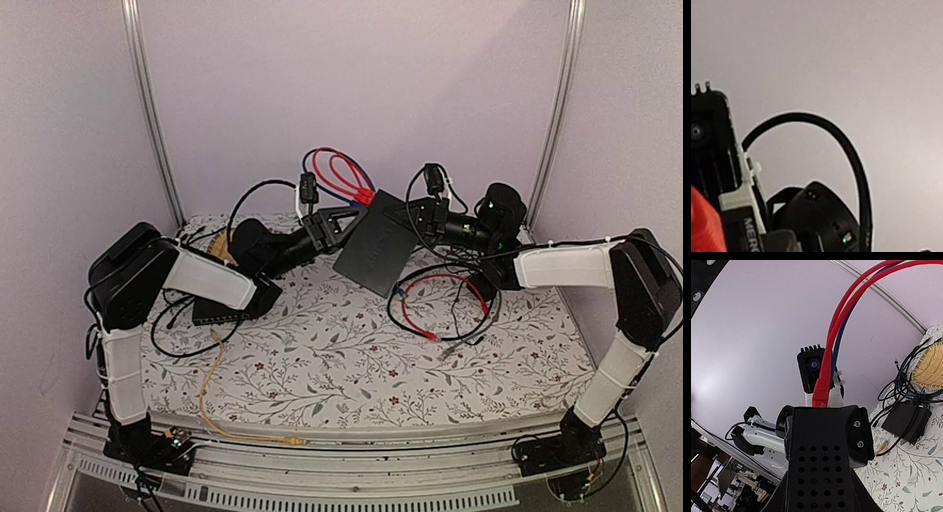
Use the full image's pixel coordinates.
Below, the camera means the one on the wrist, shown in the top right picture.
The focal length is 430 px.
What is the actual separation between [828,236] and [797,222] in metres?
0.022

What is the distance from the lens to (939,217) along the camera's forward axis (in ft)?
2.507

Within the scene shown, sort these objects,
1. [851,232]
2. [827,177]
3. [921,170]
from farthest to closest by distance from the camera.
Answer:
[921,170] → [827,177] → [851,232]

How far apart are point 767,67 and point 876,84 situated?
19.5cm

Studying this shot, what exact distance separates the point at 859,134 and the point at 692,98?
22.12 inches

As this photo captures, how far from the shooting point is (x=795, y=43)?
731mm

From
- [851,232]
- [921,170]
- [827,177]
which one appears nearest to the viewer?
[851,232]

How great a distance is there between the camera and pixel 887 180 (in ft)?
2.445

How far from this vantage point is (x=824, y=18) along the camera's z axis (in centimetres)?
75.1

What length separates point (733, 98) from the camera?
0.691m

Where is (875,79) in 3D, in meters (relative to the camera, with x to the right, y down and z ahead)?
(0.104, -0.083, 0.762)

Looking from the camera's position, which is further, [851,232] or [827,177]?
[827,177]

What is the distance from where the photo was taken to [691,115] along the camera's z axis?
199 mm

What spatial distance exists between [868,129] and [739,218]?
0.648 m

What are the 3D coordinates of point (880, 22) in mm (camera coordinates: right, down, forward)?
(119, -191, 780)

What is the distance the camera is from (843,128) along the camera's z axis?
2.414 ft

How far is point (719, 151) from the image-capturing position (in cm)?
20.2

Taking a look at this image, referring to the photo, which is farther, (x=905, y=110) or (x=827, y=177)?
(x=905, y=110)

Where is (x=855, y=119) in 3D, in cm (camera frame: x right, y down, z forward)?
(6.5, -1.1, 74.3)

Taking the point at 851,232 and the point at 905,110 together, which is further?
the point at 905,110

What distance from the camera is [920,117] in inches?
30.58

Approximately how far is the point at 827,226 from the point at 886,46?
0.557 meters

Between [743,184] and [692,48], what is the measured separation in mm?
532
